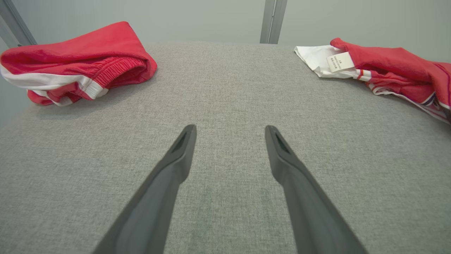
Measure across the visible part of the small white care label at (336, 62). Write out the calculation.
Actual span ≈ 3.2 cm
Endpoints: (328, 65), (351, 58)
Span in pixels = √((351 - 328)² + (65 - 58)²) = 24 px
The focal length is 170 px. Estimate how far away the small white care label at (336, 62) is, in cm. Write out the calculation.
Distance = focal length × actual span / span in pixels = 170 × 3.2 / 24 = 22.7 cm
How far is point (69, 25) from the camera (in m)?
0.650
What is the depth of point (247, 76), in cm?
26.1
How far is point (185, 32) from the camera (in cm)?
66.4
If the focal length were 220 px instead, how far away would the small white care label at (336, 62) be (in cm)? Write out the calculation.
Distance = focal length × actual span / span in pixels = 220 × 3.2 / 24 = 29.3 cm
